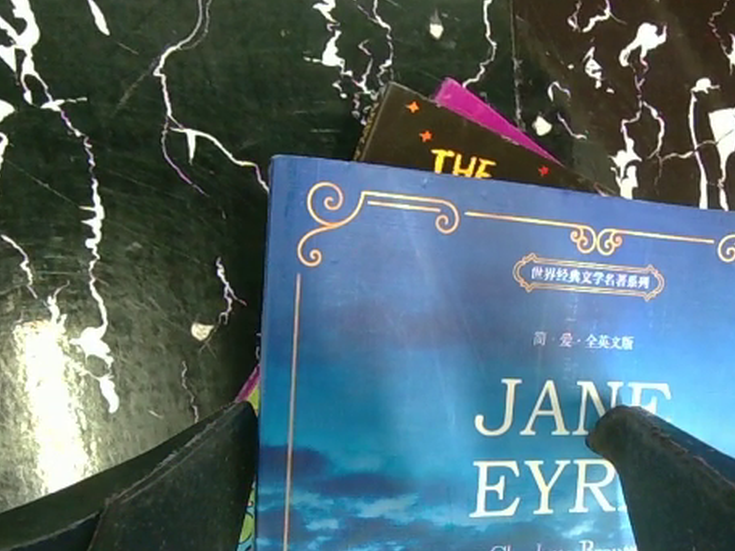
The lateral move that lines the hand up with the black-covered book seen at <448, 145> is 1 mm right.
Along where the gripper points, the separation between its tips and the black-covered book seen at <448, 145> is 72 mm.
